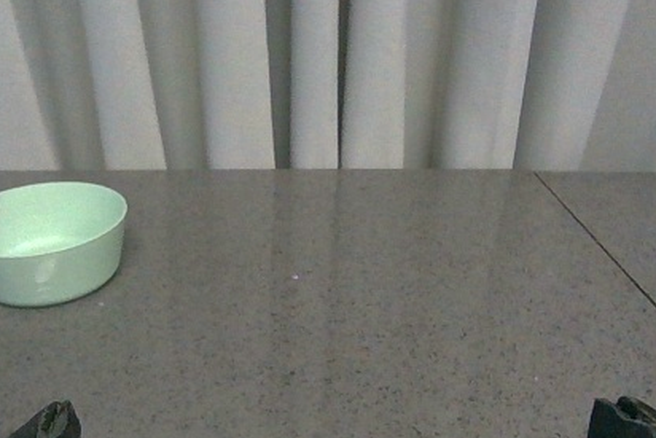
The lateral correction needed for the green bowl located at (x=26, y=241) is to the left.
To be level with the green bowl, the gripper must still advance 348 mm.
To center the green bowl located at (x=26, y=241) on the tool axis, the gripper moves 190 mm left and 149 mm down.
